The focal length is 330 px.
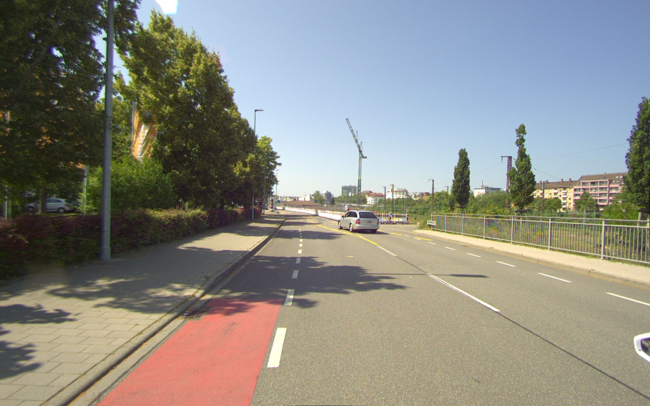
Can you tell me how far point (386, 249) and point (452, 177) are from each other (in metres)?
16.2

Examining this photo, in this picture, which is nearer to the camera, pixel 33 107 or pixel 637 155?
pixel 33 107

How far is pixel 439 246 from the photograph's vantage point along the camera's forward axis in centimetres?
1381

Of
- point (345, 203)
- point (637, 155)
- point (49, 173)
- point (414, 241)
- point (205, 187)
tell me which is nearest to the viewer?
point (49, 173)

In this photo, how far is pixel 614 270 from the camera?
862 cm

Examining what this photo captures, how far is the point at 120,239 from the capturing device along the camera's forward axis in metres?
8.60

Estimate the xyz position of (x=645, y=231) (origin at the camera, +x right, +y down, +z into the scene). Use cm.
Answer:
(1086, 85, 1139)

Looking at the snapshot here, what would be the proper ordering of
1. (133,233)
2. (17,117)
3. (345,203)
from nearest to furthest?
(17,117)
(133,233)
(345,203)

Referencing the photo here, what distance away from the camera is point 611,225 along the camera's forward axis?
12385 millimetres

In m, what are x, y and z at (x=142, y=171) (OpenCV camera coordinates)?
(-7.48, -1.32, 13.48)

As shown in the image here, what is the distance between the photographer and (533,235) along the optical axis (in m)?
14.5

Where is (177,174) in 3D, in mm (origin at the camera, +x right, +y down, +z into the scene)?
(-7295, -1441, 16258)

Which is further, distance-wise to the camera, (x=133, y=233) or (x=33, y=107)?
(x=133, y=233)

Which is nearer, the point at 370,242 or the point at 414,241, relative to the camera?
the point at 370,242

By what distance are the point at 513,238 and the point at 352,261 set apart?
10.7 meters

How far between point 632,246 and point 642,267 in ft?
6.44

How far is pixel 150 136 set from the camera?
16309 millimetres

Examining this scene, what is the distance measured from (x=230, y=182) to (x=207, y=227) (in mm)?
5406

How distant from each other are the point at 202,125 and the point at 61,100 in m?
10.7

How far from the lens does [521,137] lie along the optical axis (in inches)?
723

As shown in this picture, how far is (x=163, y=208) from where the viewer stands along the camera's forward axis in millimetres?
12137

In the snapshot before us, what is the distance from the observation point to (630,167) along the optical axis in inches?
460

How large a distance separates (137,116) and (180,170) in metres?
3.19
